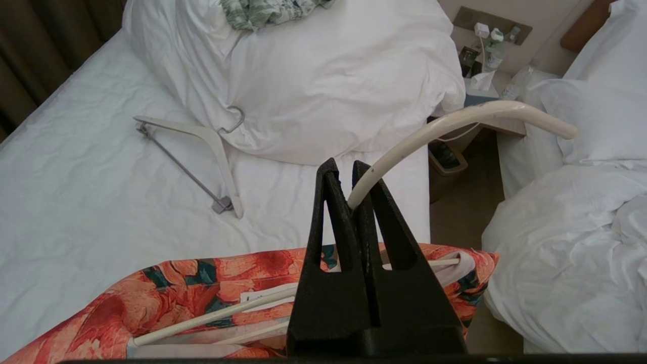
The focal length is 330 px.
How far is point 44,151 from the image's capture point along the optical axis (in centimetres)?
86.7

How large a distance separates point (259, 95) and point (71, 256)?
1.909 ft

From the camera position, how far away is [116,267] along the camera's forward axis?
0.74 m

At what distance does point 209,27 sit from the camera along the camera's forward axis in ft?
2.77

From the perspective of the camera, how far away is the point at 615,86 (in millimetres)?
1194

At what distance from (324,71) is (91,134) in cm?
68.0

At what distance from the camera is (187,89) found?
97.6 centimetres

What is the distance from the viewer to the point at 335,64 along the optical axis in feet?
2.83

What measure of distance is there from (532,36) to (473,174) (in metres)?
0.71

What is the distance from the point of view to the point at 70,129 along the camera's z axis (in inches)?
36.17

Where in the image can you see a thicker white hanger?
[220,149]

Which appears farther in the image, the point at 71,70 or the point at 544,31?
the point at 71,70

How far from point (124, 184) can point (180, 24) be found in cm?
47.5

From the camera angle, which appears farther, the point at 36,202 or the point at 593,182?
the point at 593,182

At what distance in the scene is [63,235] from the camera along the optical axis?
75.5cm

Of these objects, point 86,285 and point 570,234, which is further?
point 570,234

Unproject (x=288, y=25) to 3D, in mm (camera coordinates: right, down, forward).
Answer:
(-90, -399, 837)

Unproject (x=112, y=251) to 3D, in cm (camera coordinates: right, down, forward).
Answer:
(-48.8, 16.1, 75.6)
